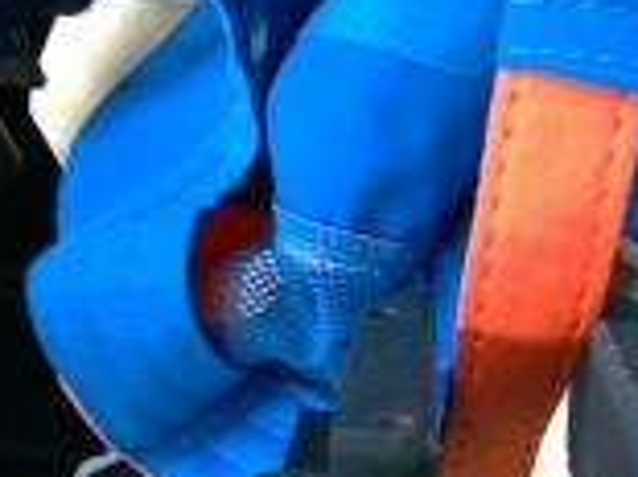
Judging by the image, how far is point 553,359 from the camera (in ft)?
0.303

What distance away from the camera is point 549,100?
84 millimetres

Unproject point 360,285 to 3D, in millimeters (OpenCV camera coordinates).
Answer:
(7, 8, 147)

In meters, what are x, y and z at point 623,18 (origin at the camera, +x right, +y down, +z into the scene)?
(0.032, -0.023, 0.092)

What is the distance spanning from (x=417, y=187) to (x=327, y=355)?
3.5 centimetres

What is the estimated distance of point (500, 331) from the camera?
9.2cm

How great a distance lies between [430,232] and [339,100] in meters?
0.026

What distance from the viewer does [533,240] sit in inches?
3.44

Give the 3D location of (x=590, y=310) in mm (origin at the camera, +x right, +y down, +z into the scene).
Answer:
(28, 7, 90)

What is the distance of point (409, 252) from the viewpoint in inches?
5.71

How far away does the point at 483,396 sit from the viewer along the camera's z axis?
0.095m

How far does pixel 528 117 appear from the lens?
8.5 cm

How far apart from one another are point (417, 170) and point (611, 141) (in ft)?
0.185

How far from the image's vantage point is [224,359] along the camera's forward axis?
16.5 centimetres

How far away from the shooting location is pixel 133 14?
341mm
